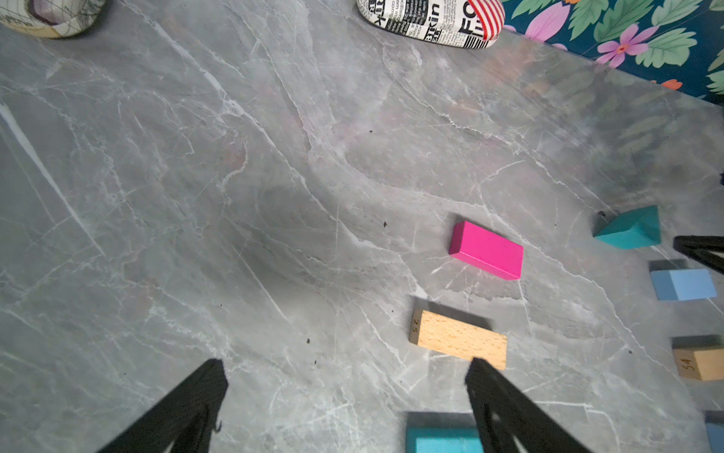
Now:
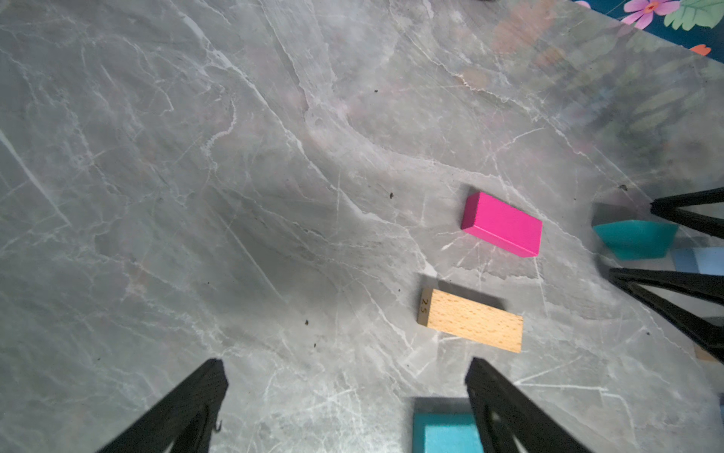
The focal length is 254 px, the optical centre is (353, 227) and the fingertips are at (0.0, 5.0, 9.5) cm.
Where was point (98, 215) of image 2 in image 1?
[127, 246]
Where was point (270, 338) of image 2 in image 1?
[275, 355]
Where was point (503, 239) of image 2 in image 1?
[487, 264]
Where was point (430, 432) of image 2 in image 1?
[421, 444]
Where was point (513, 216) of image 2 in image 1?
[496, 242]
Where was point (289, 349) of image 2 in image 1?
[292, 366]
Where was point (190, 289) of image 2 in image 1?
[205, 311]
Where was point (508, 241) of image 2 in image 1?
[491, 265]
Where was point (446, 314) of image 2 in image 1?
[435, 333]
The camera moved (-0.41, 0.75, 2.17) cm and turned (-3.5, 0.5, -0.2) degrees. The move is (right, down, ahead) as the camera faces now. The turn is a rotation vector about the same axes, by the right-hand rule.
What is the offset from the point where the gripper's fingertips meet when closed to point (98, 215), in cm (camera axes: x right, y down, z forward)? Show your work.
In image 1: (127, 246)
Lens distortion: small
Without the rotation = (127, 246) rotated by (3.5, -0.5, 0.2) degrees = (124, 230)
Shift in x = 124 - 98 = 26 px
Pixels from centre = 124 - 353 = -229 px
Depth = (focal length * move right - pixels from centre * move ahead) / shift = (254 * (-0.41) - (-229) * 2.17) / 26 = (-104.14 - (-496.93)) / 26 = 392.79 / 26 = 15.1 cm
Right of the camera = (x - centre x) * depth / focal length = (98 - 353) * 15.1 / 254 = -15.2 cm
Down from the camera = (y - centre y) * depth / focal length = (215 - 227) * 15.1 / 254 = -0.7 cm
From the fingertips = (right, down, depth) - fingertips = (-15.2, -0.7, 15.1) - (0.0, 5.0, 9.5) = (-15.2, -5.7, 5.6) cm
Between the fingers? no
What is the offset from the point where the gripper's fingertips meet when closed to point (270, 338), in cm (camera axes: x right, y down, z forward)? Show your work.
In image 1: (275, 355)
Lens distortion: small
Without the rotation = (275, 355) rotated by (3.5, -0.5, 0.2) degrees = (274, 336)
Shift in x = 274 - 270 = 4 px, too small to triangulate
Estimated depth ≈ 15.7 cm
Right of the camera ≈ -5.1 cm
Down from the camera ≈ 6.4 cm
From the fingertips = (right, down, depth) - fingertips = (-5.1, 6.4, 15.7) - (0.0, 5.0, 9.5) = (-5.1, 1.4, 6.2) cm
Between the fingers? no
